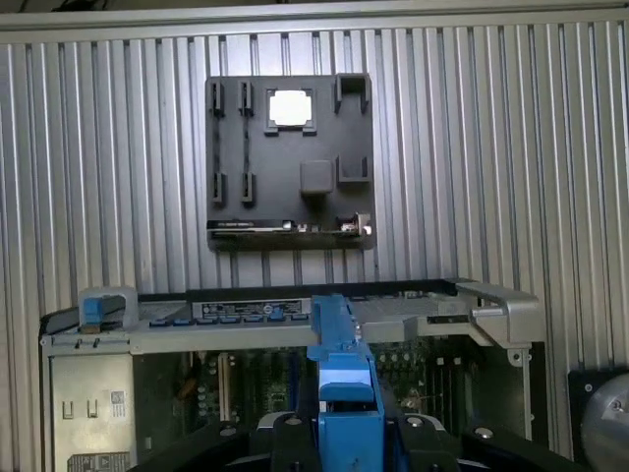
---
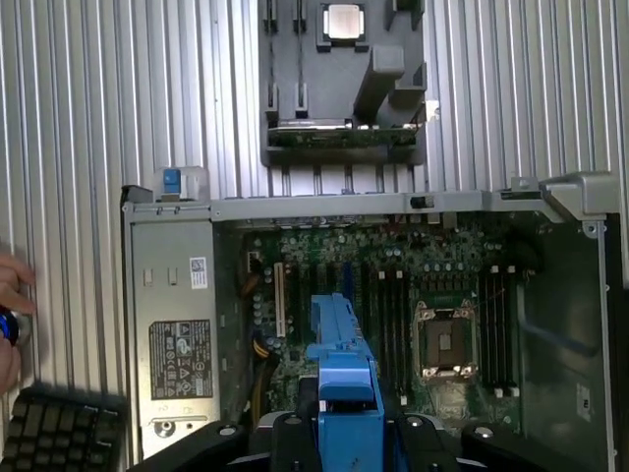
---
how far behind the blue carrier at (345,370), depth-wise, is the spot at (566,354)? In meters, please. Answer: 0.259 meters
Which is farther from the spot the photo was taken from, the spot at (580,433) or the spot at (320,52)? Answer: the spot at (320,52)
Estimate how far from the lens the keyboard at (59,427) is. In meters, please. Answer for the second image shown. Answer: 0.447 meters
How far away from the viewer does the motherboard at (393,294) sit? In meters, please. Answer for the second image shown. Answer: 0.468 meters
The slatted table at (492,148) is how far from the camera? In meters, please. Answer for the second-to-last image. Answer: 0.490 meters
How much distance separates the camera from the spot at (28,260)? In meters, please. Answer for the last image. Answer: 0.482 meters
